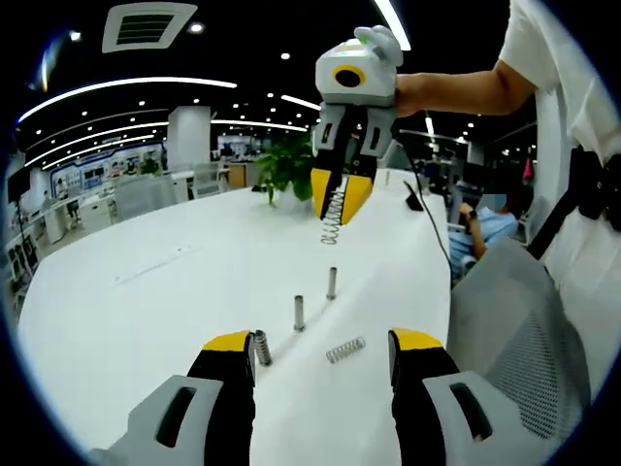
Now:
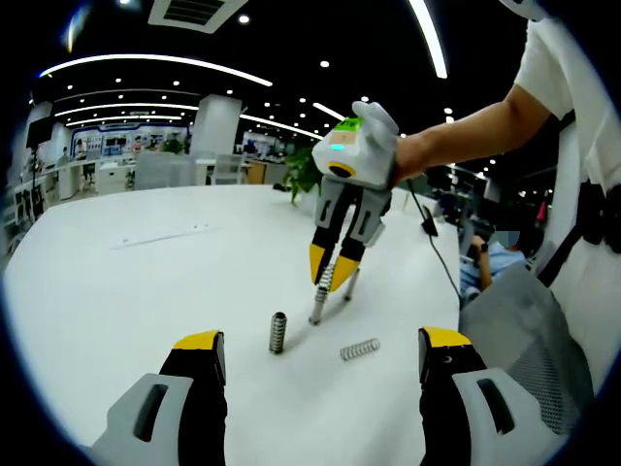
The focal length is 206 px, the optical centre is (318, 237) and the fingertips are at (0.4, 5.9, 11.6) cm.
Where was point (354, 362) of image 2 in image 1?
[342, 363]
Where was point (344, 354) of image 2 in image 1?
[331, 357]
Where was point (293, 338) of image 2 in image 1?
[280, 348]
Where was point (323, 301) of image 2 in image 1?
[302, 309]
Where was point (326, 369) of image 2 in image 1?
[314, 374]
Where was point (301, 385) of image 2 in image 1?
[291, 393]
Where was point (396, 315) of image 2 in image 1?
[383, 306]
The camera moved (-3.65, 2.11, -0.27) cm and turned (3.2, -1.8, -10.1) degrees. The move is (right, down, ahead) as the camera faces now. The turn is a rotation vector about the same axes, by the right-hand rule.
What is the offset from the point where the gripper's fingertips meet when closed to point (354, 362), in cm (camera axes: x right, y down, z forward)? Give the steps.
Match in image 1: (342, 363)
Lens distortion: too large to triangulate
Depth ≈ 21.2 cm
Right of the camera ≈ 4.4 cm
Down from the camera ≈ 15.0 cm
From the fingertips = (right, down, depth) − fingertips = (4.4, 15.0, 21.2) − (0.4, 5.9, 11.6) = (4.0, 9.1, 9.6) cm
If I closed now, would that point be between the fingertips? no
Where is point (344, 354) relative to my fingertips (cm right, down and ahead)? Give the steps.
Match in image 1: (331, 357)
Lens distortion: too large to triangulate
Depth ≈ 21.4 cm
Right of the camera ≈ 3.2 cm
Down from the camera ≈ 13.9 cm
From the fingertips = (right, down, depth) − fingertips = (3.2, 13.9, 21.4) − (0.4, 5.9, 11.6) = (2.8, 8.0, 9.8) cm
If I closed now, would that point be between the fingertips? no
